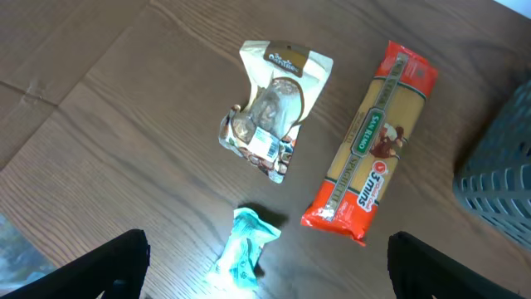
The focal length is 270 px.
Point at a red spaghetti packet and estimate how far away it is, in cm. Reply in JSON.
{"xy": [340, 213], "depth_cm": 38.6}
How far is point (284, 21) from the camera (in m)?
0.484
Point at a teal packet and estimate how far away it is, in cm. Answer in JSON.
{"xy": [231, 275], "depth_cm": 37.4}
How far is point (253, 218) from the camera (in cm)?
39.8
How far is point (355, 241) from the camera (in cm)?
38.8
